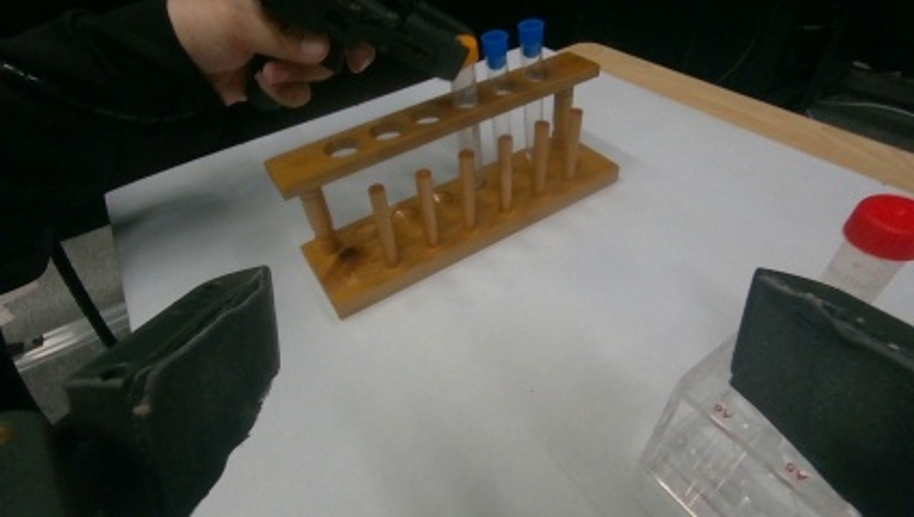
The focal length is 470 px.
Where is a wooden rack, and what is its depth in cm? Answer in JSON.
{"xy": [369, 257], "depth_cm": 31.4}
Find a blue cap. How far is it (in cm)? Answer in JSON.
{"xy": [492, 37], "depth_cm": 29.6}
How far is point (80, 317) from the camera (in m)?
1.228
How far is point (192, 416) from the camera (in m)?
0.062
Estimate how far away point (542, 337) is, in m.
0.273
